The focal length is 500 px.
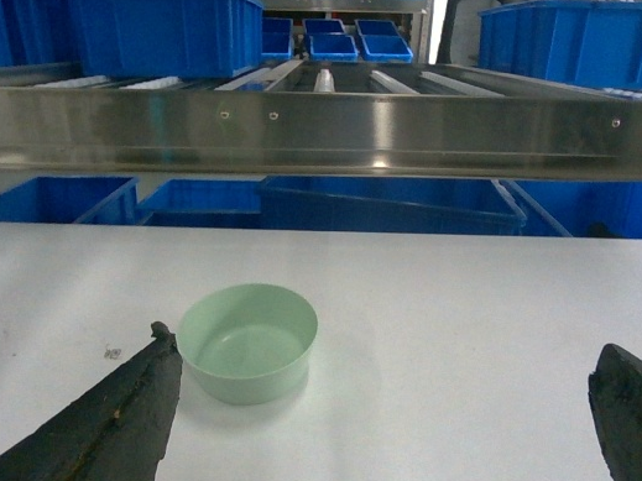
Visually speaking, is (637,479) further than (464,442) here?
No

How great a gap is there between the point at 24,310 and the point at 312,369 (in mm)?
306

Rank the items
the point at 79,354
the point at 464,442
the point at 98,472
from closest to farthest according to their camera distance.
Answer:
the point at 98,472, the point at 464,442, the point at 79,354

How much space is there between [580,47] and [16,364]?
110.9 centimetres

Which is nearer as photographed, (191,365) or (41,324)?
(191,365)

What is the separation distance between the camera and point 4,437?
1.268 feet

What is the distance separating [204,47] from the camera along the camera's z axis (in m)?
1.027

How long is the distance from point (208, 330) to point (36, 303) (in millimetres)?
205

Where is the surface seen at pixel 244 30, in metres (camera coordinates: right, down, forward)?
(-0.169, -0.467, 1.104)

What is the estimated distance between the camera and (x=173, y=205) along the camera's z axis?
1.561 m

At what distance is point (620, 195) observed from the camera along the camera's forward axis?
114.4cm

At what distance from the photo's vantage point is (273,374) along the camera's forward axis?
37.9 centimetres

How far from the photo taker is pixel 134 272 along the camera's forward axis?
577 mm

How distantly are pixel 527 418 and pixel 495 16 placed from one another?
1.124m

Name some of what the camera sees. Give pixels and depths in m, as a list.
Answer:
- green bowl [246,340]: 0.469 m
- worktop [457,344]: 0.474 m

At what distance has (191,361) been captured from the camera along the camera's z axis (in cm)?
39.0

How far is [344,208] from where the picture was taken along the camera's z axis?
88.3 centimetres

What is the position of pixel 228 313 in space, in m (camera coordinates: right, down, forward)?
(-0.087, 0.069, 0.471)
